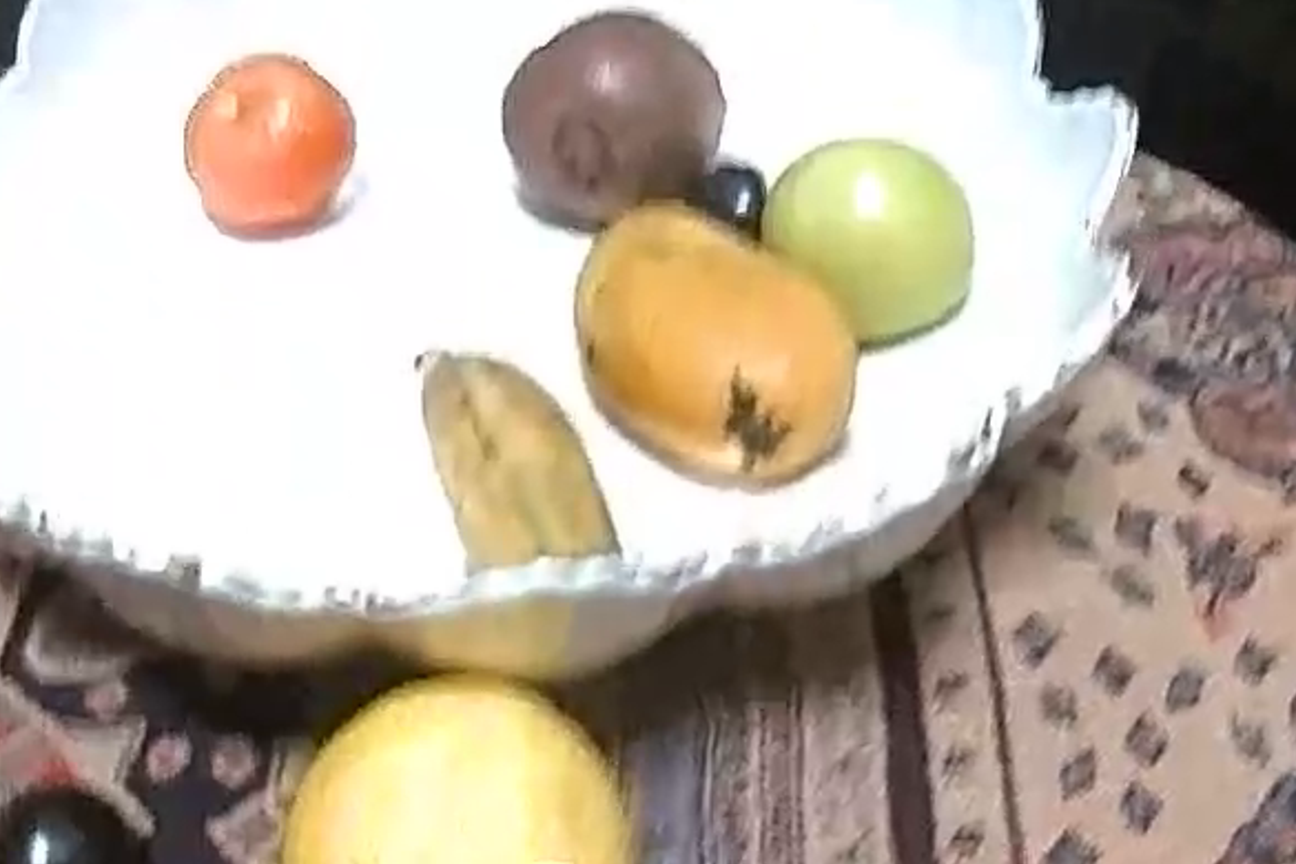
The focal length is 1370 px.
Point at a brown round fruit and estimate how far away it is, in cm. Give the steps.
Position in the image: (610, 114)
Opposite edges: (507, 147), (722, 87)
Size in the image = √((722 - 507)² + (147 - 87)²) = 223 px
Physical size ≈ 5.5 cm
Distance = focal length · physical size / size in the image = 1370 · 5.5 / 223 = 33.8 cm
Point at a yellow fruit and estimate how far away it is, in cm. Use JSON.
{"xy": [455, 792], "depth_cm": 19.4}
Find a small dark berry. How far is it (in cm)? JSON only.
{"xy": [729, 191], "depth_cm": 31.9}
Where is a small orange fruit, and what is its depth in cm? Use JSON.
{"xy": [269, 142], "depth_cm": 33.0}
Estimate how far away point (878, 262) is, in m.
0.285
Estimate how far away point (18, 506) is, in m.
0.219
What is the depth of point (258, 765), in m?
0.257
